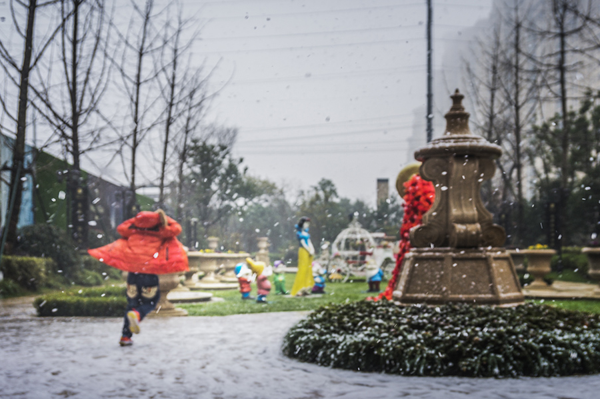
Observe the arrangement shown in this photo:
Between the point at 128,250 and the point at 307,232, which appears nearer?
the point at 128,250

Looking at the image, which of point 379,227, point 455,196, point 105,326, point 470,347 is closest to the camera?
point 470,347

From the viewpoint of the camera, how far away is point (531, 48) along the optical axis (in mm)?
20523

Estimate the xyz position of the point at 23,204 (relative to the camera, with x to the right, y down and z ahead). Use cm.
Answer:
(-871, 17, 1738)

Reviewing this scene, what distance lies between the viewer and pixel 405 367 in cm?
462

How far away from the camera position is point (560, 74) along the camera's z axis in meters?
18.3

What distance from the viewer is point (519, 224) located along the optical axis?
1975 centimetres

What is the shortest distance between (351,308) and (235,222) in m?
36.0

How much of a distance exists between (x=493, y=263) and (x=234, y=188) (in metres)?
23.5

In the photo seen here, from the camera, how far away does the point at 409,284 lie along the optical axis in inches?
245

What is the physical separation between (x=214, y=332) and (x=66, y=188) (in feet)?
43.0

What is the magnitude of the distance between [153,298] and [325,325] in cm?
219

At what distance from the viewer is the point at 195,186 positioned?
27221 mm

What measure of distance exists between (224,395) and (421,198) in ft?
14.8

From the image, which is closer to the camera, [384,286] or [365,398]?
[365,398]

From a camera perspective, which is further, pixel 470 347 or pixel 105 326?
pixel 105 326

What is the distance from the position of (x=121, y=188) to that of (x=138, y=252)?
13.3 meters

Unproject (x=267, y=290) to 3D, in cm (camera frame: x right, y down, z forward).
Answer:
(-69, 190, 1158)

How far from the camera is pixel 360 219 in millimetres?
33295

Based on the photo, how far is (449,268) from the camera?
19.9ft

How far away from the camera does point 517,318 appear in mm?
5182

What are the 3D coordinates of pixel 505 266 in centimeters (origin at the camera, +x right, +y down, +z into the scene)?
(234, 77, 630)

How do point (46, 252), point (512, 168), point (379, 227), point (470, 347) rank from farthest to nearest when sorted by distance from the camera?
point (379, 227), point (512, 168), point (46, 252), point (470, 347)
